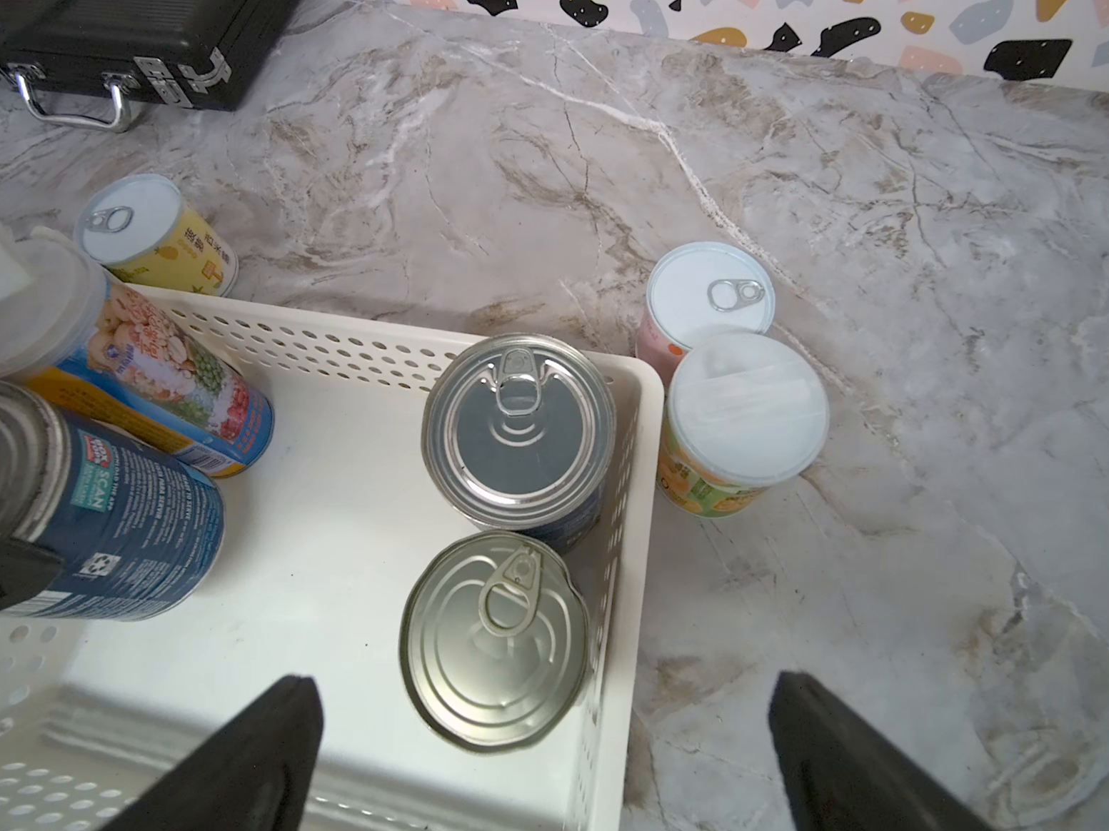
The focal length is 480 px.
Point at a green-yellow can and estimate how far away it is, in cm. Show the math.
Pixel: (742, 422)
Opposite edges: (665, 414), (823, 441)
Span in pixels = sqrt((823 - 665)**2 + (441 - 414)**2) = 160 px
Real span ~ 7.4 cm
Distance = focal length * real span / span in pixels = 480 * 7.4 / 160 = 22.2 cm
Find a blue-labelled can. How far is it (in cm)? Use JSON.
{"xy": [60, 490], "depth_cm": 18.5}
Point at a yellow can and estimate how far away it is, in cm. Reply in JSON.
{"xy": [160, 233], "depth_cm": 32.8}
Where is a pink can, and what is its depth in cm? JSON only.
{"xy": [710, 304], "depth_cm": 28.6}
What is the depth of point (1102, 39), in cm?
39.8
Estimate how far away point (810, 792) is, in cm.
8.5
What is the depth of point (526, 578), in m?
0.19
